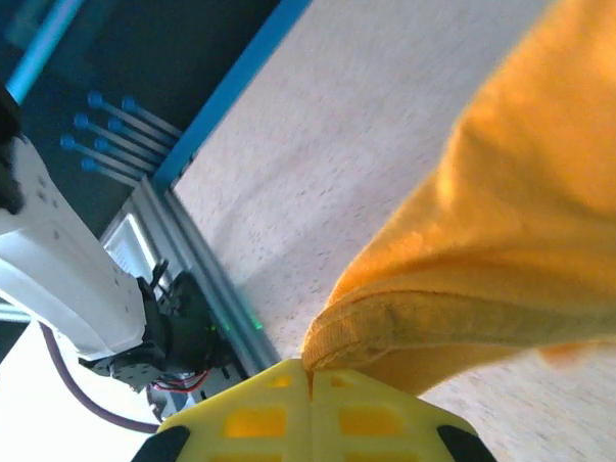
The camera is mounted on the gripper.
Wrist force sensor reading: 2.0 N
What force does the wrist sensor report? 2.0 N
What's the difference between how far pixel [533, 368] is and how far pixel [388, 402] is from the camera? 0.215 metres.
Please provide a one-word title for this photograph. Manipulation
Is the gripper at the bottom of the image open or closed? It is closed.
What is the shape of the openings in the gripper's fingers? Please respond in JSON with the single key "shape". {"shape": "roughly four-sided"}
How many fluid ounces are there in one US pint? 16 fluid ounces
